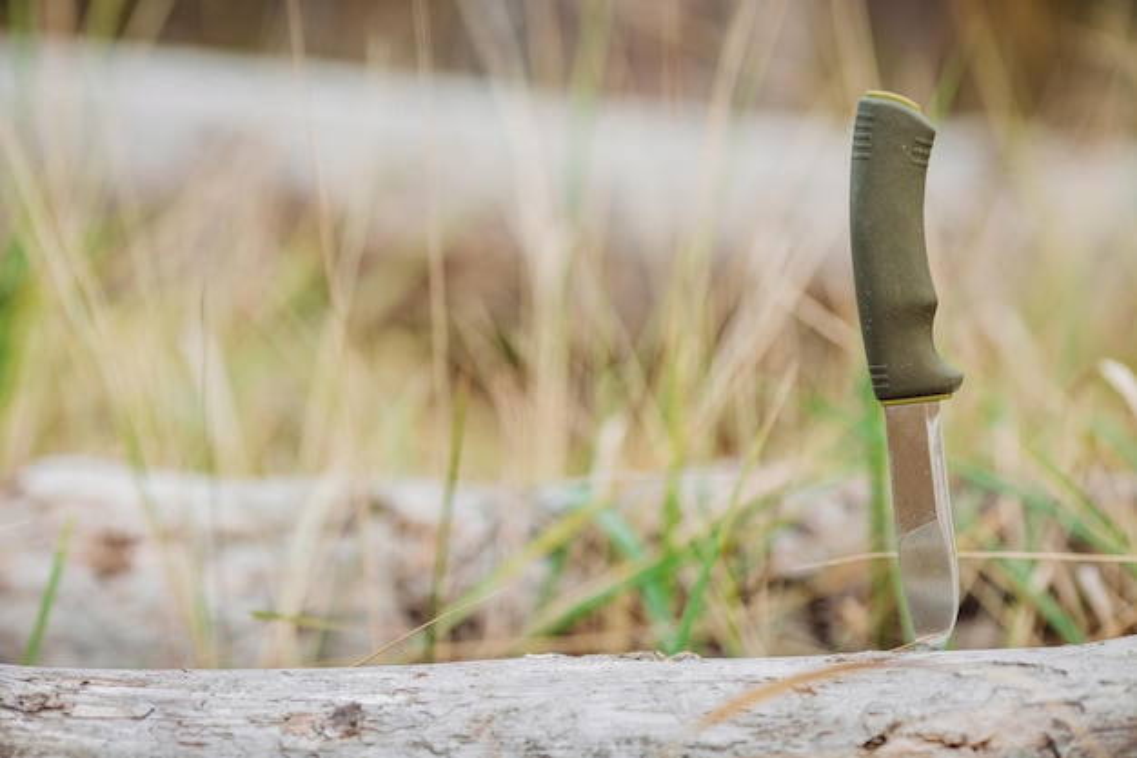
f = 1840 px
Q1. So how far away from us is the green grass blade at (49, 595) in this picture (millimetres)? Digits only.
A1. 823

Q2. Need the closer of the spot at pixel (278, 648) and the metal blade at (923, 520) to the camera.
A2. metal blade at (923, 520)

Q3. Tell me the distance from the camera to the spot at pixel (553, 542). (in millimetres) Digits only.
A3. 960

